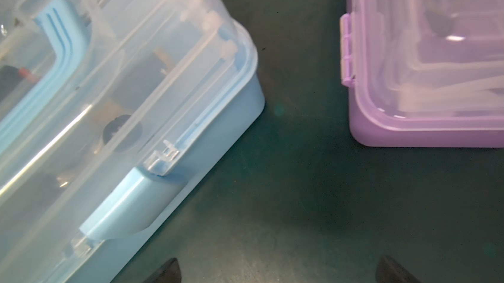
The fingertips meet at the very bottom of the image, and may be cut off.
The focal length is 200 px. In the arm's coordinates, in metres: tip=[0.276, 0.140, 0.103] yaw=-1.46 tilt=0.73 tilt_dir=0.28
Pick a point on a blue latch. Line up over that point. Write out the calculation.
Blue latch: at (129, 205)
Where the gripper would land: (287, 245)
Error right in the image ≈ -0.094 m
Error up in the image ≈ 0.031 m
Image right, in the arm's axes = (cos(yaw), sin(yaw)) = (cos(-1.46), sin(-1.46)) = (0.111, -0.994)
Image up, in the arm's axes = (-sin(yaw), cos(yaw)) = (0.994, 0.111)
Move = error right * image right + error up * image up = -0.094 * (0.111, -0.994) + 0.031 * (0.994, 0.111) = (0.020, 0.097) m
Goal = tip + move = (0.276, 0.140) + (0.020, 0.097) = (0.296, 0.237) m
Length of the move = sqrt(0.020^2 + 0.097^2) = 0.099 m
Lined up before moving (within 0.02 m)? 0.099 >= 0.02, so no
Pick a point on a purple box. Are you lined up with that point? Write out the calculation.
Purple box: at (447, 75)
Where the gripper would land: (287, 245)
Error right in the image ≈ 0.094 m
Error up in the image ≈ 0.093 m
Image right, in the arm's axes = (cos(yaw), sin(yaw)) = (cos(-1.46), sin(-1.46)) = (0.111, -0.994)
Image up, in the arm's axes = (-sin(yaw), cos(yaw)) = (0.994, 0.111)
Move = error right * image right + error up * image up = 0.094 * (0.111, -0.994) + 0.093 * (0.994, 0.111) = (0.103, -0.083) m
Goal = tip + move = (0.276, 0.140) + (0.103, -0.083) = (0.379, 0.057) m
Length of the move = sqrt(0.103^2 + (-0.083)^2) = 0.132 m
Lined up (within 0.02 m)? 0.132 >= 0.02, so no
